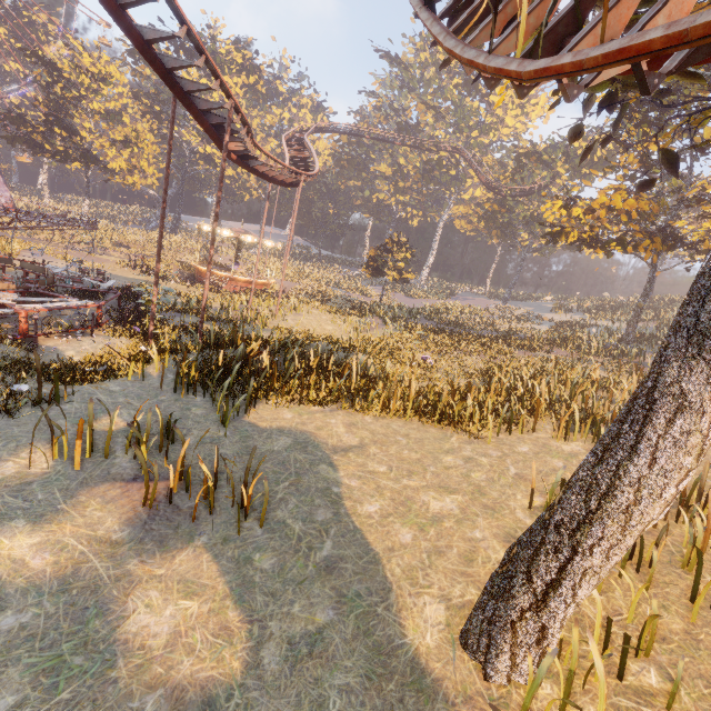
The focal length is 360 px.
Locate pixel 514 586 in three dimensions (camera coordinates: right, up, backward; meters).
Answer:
(1.68, -2.43, -3.75)

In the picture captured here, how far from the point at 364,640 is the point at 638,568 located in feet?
14.9

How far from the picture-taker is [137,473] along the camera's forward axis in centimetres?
657

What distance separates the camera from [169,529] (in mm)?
5574

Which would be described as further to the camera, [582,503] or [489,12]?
[489,12]

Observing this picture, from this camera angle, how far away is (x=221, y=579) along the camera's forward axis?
492cm

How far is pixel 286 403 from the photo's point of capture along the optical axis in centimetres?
1048

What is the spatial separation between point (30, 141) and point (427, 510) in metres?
50.6

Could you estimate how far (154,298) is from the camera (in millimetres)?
14461

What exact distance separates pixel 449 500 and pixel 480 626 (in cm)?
306

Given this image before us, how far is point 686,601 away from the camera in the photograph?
203 inches

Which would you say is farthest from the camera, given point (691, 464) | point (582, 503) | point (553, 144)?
point (553, 144)

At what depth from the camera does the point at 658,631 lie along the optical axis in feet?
15.4

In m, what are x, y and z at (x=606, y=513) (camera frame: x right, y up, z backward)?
(2.23, -1.41, -3.16)

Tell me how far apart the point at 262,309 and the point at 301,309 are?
4.15 m

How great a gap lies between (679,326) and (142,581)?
6.64 meters

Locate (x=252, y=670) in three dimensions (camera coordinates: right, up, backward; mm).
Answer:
(-1129, -3461, -3906)

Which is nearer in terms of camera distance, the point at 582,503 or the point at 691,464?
the point at 691,464

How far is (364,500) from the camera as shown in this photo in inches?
275

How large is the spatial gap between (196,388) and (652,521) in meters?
9.45

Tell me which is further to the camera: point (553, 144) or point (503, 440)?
point (553, 144)

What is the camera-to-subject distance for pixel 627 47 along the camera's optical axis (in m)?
3.25

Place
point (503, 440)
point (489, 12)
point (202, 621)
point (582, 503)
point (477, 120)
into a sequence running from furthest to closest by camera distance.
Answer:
1. point (477, 120)
2. point (503, 440)
3. point (489, 12)
4. point (202, 621)
5. point (582, 503)
